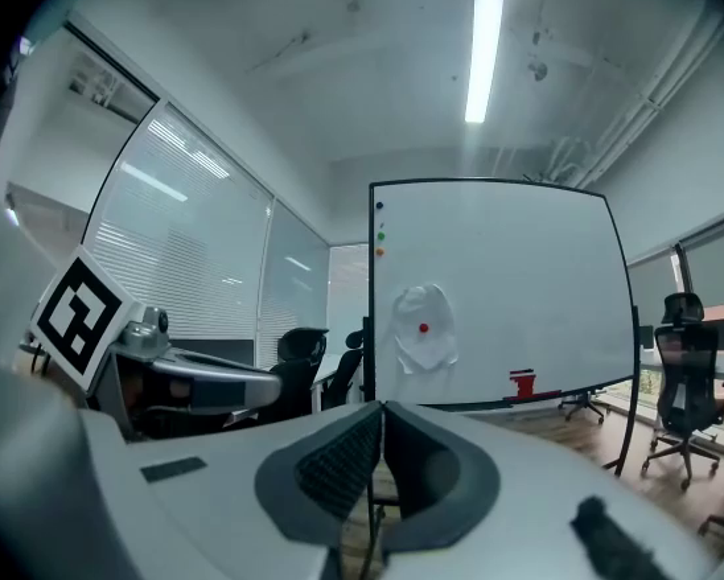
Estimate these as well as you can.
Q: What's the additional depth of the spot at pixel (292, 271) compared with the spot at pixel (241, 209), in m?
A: 0.68 meters farther.
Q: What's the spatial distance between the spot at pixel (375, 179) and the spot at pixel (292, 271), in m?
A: About 1.92 meters apart.
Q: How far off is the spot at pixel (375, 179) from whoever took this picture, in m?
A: I'd say 2.89 meters.
